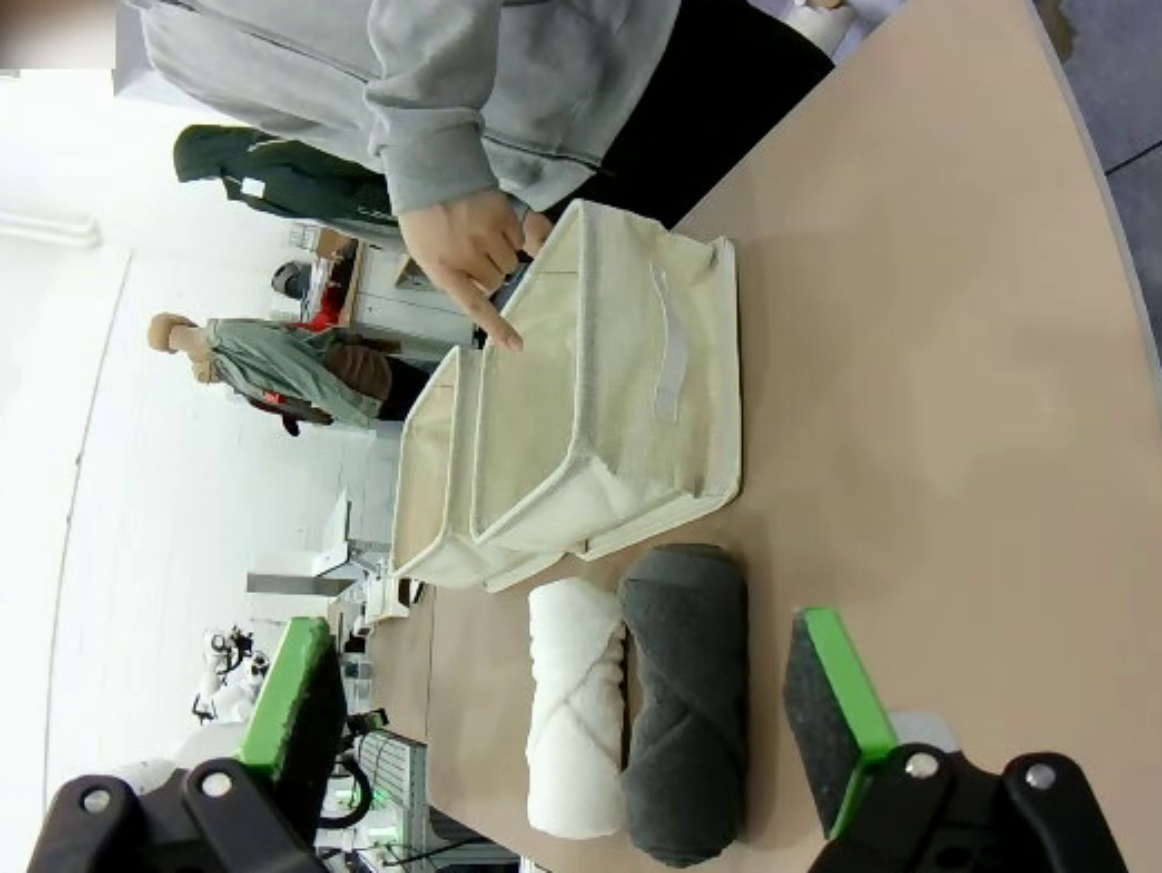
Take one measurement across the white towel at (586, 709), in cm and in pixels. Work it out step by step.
True size ~ 7.4 cm
Endpoints: (533, 709), (624, 709)
Size in pixels = 624 - 533 = 91 px
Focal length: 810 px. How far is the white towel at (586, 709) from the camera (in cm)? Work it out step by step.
Depth = focal length * true size / size in pixels = 810 * 7.4 / 91 = 65.9 cm
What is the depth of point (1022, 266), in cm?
36.1
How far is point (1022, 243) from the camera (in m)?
0.363
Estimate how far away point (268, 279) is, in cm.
642.0
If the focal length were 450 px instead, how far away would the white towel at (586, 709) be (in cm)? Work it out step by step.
Depth = focal length * true size / size in pixels = 450 * 7.4 / 91 = 36.6 cm
